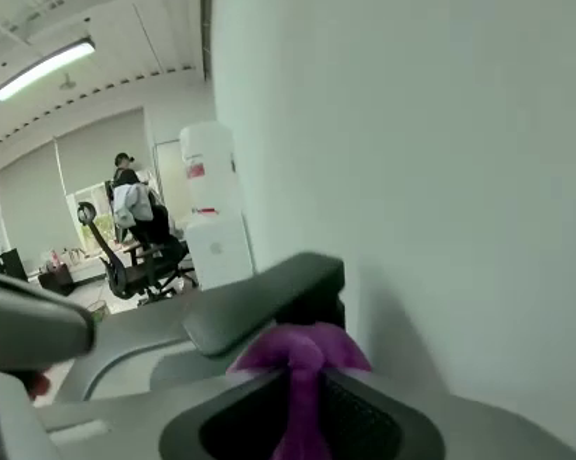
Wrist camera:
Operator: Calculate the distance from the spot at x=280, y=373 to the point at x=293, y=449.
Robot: 5.2 cm
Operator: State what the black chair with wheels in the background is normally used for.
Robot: It is normally used for sitting on, such as when working at a desk.
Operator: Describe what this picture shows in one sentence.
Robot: A tilted view of an office-like room shows a large pale wall on the right, a dark gripper with a purple part in the foreground, and office chairs and a person in a dark cap in the background.
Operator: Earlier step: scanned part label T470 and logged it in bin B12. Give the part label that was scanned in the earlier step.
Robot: T470
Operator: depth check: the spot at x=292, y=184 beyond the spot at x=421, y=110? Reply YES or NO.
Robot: YES
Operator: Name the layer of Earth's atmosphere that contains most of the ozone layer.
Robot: The stratosphere
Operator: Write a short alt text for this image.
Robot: Gripper beside a pale wall in an office
